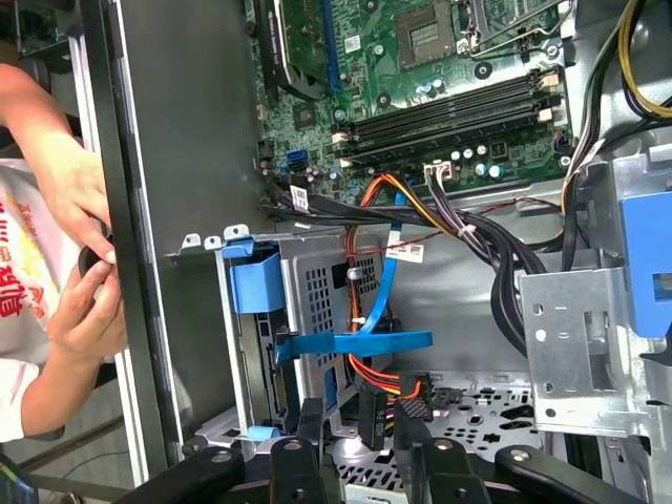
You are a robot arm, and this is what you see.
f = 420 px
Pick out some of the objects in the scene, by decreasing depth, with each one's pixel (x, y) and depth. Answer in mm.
1. green motherboard: [371, 59]; 327 mm
2. black memory slot: [447, 138]; 281 mm
3. blue plastic latch: [256, 288]; 221 mm
4. blue plastic latch: [239, 248]; 216 mm
5. blue plastic latch: [364, 344]; 176 mm
6. blue plastic latch: [647, 223]; 130 mm

